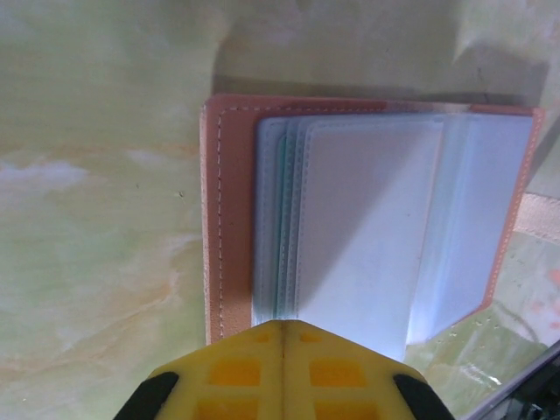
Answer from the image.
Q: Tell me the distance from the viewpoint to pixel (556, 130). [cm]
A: Roughly 18.9 cm from the viewpoint.
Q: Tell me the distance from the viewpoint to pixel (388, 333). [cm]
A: Roughly 12.6 cm from the viewpoint.
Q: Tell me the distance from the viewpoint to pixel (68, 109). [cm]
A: Roughly 6.4 cm from the viewpoint.
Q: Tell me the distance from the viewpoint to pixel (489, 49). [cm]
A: Roughly 13.1 cm from the viewpoint.
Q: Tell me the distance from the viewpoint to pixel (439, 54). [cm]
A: Roughly 11.6 cm from the viewpoint.
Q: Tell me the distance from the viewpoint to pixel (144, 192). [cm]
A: Roughly 7.6 cm from the viewpoint.
